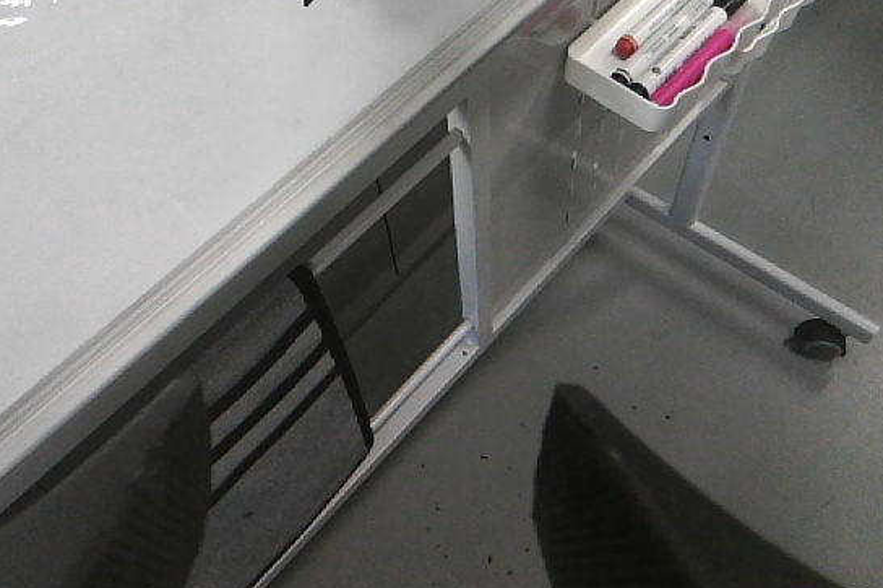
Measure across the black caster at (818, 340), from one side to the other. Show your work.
Real span ≈ 5.4 cm
Opposite edges: (810, 358), (827, 323)
Span in pixels = sqrt((827 - 810)^2 + (358 - 323)^2) = 39 px
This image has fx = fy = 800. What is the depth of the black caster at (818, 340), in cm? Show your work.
Depth = focal length * real span / span in pixels = 800 * 5.4 / 39 = 110.8 cm
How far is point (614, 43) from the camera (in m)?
0.578
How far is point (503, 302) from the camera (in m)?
0.762
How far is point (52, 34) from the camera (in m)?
0.291
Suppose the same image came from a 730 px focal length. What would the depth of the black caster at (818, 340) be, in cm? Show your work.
Depth = focal length * real span / span in pixels = 730 * 5.4 / 39 = 101.1 cm
